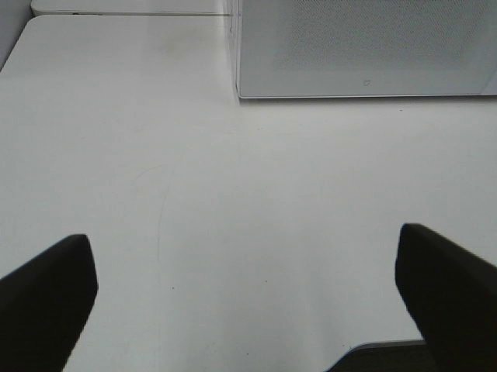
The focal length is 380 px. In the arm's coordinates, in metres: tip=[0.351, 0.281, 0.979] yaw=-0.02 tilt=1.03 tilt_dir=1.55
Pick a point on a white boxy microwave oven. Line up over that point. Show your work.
White boxy microwave oven: pixel (296, 48)
Where the gripper would land: below the picture
Offset right in the picture ≈ 0.064 m
Offset up in the picture ≈ 0.356 m
Picture right, in the arm's axes = (cos(yaw), sin(yaw)) = (cos(-0.02), sin(-0.02)) = (1.000, -0.020)
Picture up, in the arm's axes = (-sin(yaw), cos(yaw)) = (0.020, 1.000)
Move = offset right · picture right + offset up · picture up = 0.064 · (1.000, -0.020) + 0.356 · (0.020, 1.000) = (0.071, 0.355) m
Target = tip + move = (0.351, 0.281) + (0.071, 0.355) = (0.422, 0.636) m
Distance to move = √(0.071² + 0.355²) = 0.362 m
Lined up to begin with (within 0.02 m)? 0.362 ≥ 0.02, so no
